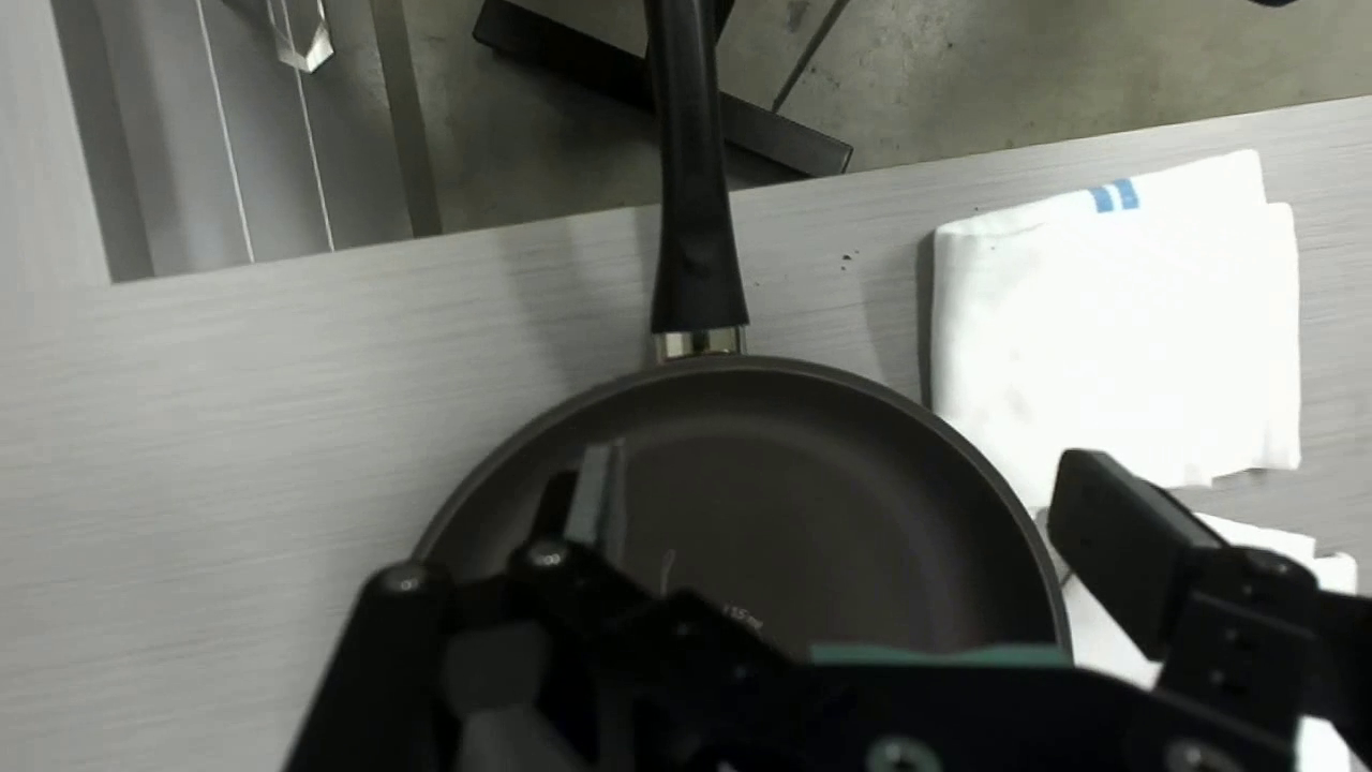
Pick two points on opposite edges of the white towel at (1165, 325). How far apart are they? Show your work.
Physical size ≈ 19.7 cm
Opposite edges: (932, 357), (1297, 308)
Apparent size = √((1297 - 932)² + (357 - 308)²) = 368 px
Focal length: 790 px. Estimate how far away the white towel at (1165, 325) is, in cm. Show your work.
Depth = focal length · physical size / apparent size = 790 · 19.7 / 368 = 42.3 cm
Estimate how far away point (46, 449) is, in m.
0.374
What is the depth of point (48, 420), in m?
0.373
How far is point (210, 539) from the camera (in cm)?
38.3
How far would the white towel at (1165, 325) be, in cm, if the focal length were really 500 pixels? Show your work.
Depth = focal length · physical size / apparent size = 500 · 19.7 / 368 = 26.8 cm
